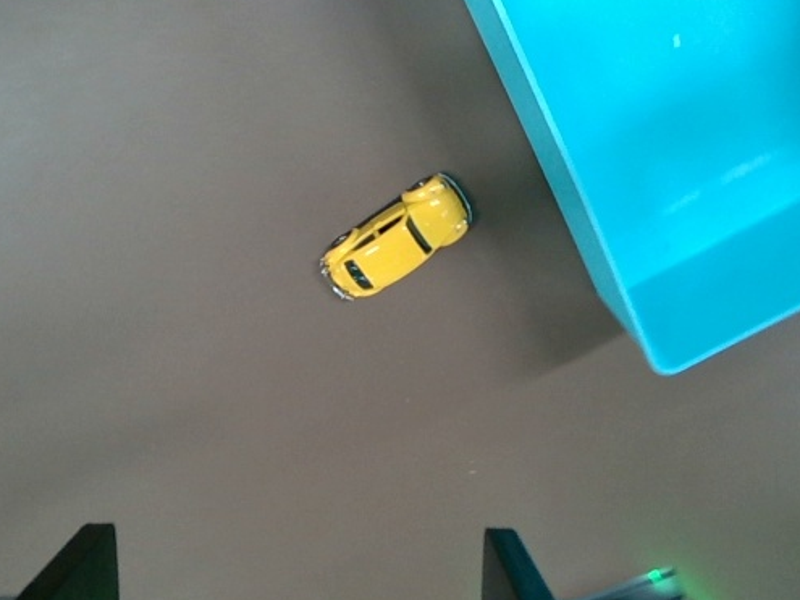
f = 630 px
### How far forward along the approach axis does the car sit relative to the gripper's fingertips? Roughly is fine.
277 millimetres in the pointing direction.

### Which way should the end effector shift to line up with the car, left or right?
Right, judging by the image.

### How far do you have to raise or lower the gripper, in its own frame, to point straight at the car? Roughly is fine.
Move 68 millimetres up.

